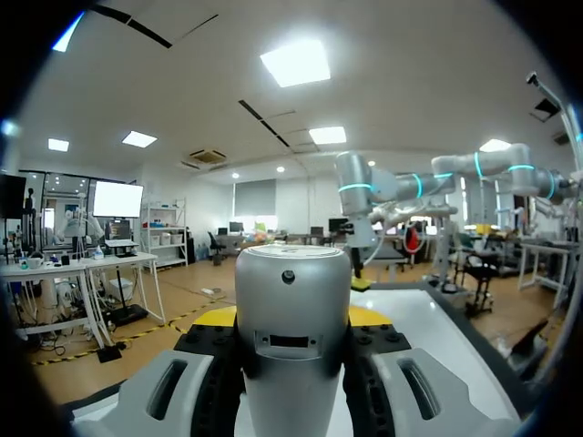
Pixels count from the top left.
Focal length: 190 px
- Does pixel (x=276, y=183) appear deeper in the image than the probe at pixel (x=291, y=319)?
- yes
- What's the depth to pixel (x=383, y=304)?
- That's 55.7 cm.
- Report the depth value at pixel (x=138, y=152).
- Approximately 290.9 cm.
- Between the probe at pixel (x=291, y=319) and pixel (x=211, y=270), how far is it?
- approx 449.7 cm
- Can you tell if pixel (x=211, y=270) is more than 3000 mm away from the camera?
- yes
